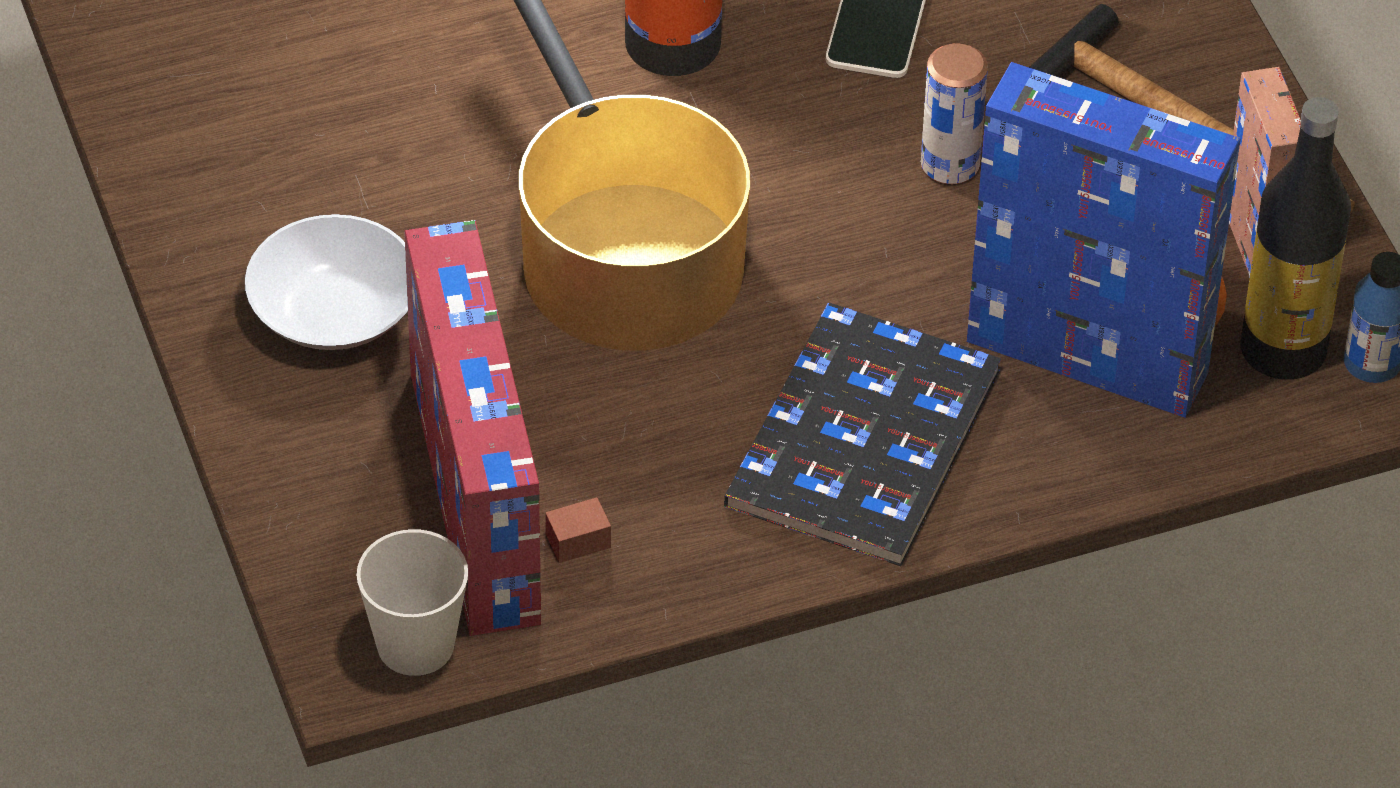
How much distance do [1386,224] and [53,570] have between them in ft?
4.886

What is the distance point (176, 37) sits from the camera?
15.585 feet

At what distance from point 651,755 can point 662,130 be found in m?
0.838

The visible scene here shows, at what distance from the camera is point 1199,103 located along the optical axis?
4.716 metres

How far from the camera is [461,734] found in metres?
5.186

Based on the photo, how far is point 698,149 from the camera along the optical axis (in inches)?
180.18

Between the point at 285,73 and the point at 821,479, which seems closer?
the point at 821,479

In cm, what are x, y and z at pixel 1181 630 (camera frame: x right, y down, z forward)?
(48.9, 24.0, 528.3)

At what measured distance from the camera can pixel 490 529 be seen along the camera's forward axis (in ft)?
13.817

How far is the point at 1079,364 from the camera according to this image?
4.485 m

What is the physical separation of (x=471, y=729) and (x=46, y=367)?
65.7cm

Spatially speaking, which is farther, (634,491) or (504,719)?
(504,719)

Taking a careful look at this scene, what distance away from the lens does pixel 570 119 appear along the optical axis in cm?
454.8

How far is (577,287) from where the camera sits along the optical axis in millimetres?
4470

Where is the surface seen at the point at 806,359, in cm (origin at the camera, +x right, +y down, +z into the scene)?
(9.2, -3.0, 449.3)

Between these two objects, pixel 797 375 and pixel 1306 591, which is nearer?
pixel 797 375

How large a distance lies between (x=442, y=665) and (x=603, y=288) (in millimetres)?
377
